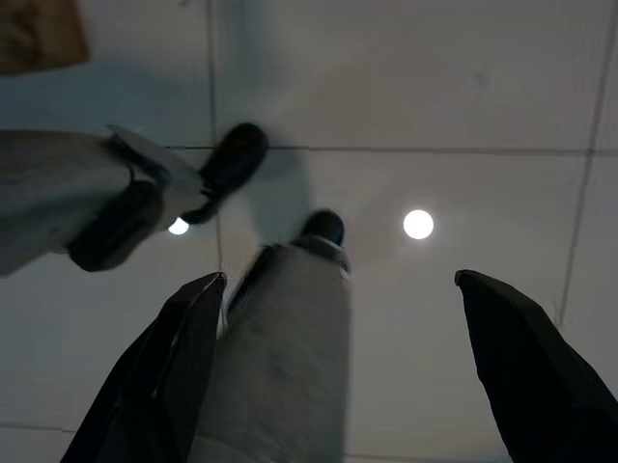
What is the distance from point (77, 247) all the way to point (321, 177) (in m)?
0.411

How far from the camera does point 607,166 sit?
57.2 centimetres

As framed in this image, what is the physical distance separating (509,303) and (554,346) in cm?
1.4

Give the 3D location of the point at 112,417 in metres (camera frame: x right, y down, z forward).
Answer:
(-0.033, 0.032, 0.063)

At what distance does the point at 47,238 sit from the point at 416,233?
508 mm

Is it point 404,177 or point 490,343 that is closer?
point 490,343

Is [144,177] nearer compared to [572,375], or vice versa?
[572,375]

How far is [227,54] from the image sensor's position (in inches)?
23.38

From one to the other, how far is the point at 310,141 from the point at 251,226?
6.65 inches

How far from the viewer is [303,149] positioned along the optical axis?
1.992ft

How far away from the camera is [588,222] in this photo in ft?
1.930

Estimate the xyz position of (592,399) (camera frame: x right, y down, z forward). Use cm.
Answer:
(4.8, 3.0, 6.5)

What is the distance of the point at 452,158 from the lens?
58.5 centimetres

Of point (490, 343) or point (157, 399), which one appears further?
point (490, 343)

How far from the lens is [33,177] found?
0.639 ft

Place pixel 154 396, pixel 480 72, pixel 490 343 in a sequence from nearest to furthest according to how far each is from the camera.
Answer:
pixel 154 396
pixel 490 343
pixel 480 72

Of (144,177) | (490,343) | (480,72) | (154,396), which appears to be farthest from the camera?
(480,72)

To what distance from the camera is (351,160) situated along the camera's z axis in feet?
1.972

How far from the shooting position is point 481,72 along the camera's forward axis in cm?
56.5

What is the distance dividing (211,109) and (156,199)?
38.6cm

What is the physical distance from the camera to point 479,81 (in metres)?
0.567

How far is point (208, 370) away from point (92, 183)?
0.603 ft

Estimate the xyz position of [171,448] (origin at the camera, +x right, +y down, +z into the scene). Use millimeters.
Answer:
(-26, 43, 72)
